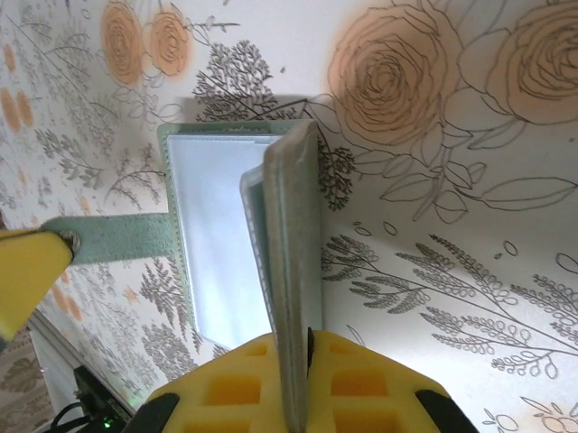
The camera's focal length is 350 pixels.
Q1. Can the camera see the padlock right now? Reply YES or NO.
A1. NO

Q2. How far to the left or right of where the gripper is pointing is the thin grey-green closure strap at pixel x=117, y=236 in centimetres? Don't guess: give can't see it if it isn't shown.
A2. 8 cm left

